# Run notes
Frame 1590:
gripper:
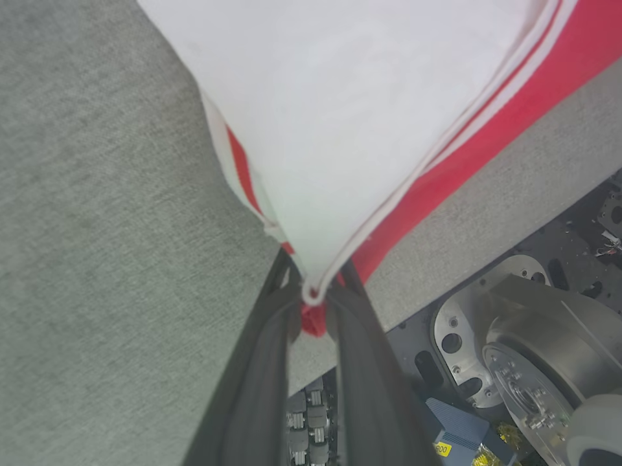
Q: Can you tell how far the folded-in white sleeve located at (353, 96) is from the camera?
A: approximately 10.6 cm
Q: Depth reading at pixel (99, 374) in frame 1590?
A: approximately 12.8 cm
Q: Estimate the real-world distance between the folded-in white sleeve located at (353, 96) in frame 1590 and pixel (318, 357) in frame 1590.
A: approximately 12.4 cm
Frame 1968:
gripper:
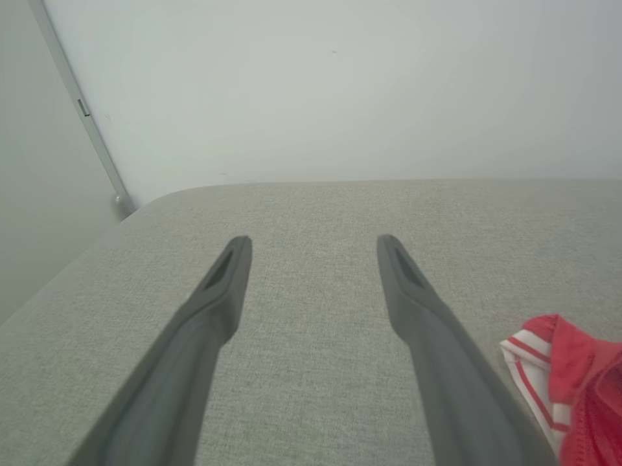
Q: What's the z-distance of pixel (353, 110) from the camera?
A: approximately 59.8 cm
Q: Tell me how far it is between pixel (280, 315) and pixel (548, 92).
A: approximately 58.7 cm
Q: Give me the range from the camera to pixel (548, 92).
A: approximately 50.8 cm
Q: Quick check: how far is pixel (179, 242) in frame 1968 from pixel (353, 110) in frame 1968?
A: approximately 40.6 cm
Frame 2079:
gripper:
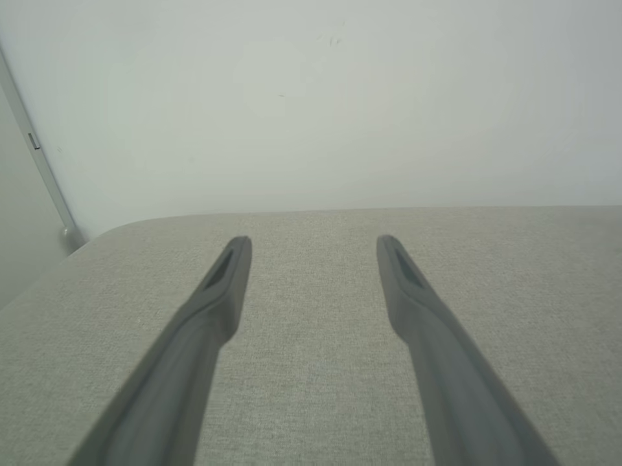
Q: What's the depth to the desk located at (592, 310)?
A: approximately 26.7 cm
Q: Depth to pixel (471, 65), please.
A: approximately 55.9 cm
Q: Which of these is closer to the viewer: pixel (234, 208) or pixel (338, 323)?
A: pixel (338, 323)
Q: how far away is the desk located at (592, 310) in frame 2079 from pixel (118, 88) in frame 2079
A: approximately 82.2 cm
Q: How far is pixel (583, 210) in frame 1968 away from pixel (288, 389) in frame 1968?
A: approximately 35.1 cm
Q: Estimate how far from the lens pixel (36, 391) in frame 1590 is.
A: approximately 12.6 cm
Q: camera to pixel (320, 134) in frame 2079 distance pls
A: approximately 64.9 cm
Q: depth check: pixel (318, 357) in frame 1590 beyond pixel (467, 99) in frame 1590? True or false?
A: true
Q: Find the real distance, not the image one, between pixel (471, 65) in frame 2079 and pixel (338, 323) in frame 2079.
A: approximately 55.1 cm
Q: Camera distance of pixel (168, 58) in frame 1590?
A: approximately 10.9 cm
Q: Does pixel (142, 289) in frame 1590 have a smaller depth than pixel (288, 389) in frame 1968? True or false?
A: true
